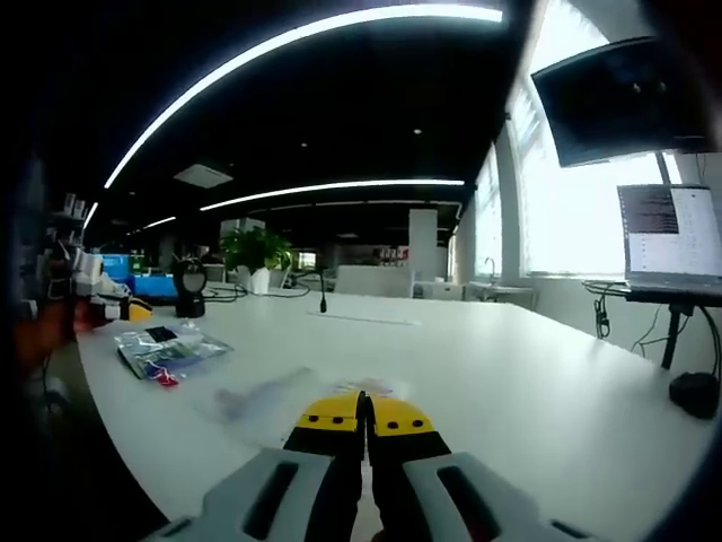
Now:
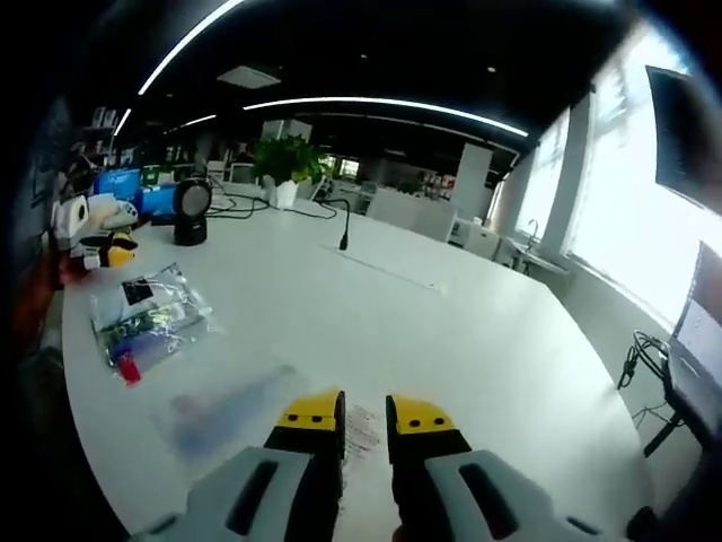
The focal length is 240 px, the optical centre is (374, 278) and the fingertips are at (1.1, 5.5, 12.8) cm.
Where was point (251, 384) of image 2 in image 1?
[280, 381]
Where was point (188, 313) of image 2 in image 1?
[213, 348]
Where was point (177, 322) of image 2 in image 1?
[205, 353]
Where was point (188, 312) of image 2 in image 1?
[212, 348]
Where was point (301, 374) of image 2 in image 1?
[320, 374]
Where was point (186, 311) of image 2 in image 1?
[210, 347]
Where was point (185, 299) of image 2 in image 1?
[207, 341]
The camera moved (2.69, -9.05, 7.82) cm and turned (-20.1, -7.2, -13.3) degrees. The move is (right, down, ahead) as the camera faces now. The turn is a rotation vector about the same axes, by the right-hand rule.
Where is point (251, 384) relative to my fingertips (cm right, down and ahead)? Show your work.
Same point in image 1: (280, 381)
Lens distortion: too large to triangulate
Depth ≈ 17.4 cm
Right of the camera ≈ -10.8 cm
Down from the camera ≈ 9.3 cm
From the fingertips = (right, down, depth) - fingertips = (-10.8, 9.3, 17.4) - (1.1, 5.5, 12.8) = (-11.9, 3.8, 4.6) cm
Between the fingers? no
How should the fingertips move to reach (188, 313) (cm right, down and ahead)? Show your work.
Same point in image 1: (213, 348)
Lens distortion: significant, but it mostly cancels in the depth
Without the rotation = (213, 348) rotated by (20.1, 7.2, 13.3) degrees = (254, 229)
Disparity in y = 229 - 313 = -84 px
Pixels from centre = 229 - 278 = -49 px
Depth = (focal length × move down - pixels from centre × move ahead) / disparity = (240 × (-9.05) - (-49) × 7.82) / (-84) = (-2172 - (-383.18)) / (-84) = -1788.82 / (-84) = 21.3 cm
Right of the camera ≈ -21.5 cm
Down from the camera ≈ 4.1 cm
From the fingertips = (right, down, depth) - fingertips = (-21.5, 4.1, 21.3) - (1.1, 5.5, 12.8) = (-22.6, -1.4, 8.5) cm
Between the fingers? no
